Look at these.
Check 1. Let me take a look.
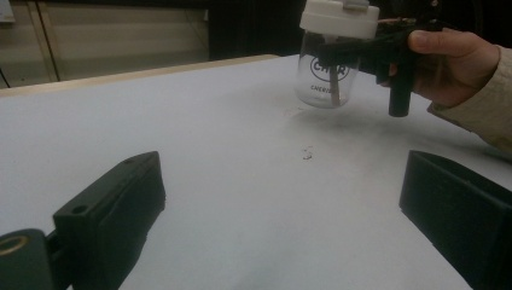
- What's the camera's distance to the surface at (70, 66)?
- It's roughly 51.8in from the lens.
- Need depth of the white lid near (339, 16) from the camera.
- Roughly 10.2in.
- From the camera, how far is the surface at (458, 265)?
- Estimated at 2.7in.
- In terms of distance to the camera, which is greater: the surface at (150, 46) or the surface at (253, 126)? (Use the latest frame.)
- It's the surface at (150, 46).
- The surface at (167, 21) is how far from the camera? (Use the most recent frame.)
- Its depth is about 62.1in.
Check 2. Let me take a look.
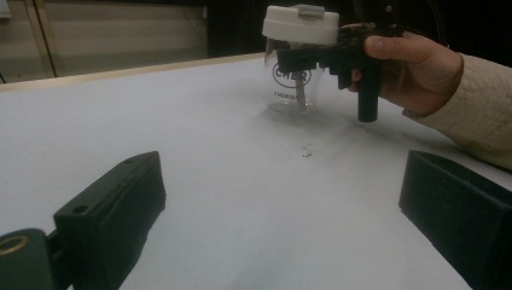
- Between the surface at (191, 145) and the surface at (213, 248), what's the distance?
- I get 4.8in.
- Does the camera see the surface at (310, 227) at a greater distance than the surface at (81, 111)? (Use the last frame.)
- No.
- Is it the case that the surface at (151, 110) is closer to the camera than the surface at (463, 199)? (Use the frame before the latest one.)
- No.
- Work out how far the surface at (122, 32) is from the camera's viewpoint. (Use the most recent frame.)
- 56.1in from the camera.
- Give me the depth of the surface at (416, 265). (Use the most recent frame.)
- Somewhere near 6.7in.
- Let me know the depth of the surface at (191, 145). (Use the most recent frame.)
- About 10.3in.
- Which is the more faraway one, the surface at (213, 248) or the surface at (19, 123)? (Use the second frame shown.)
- Probably the surface at (19, 123).
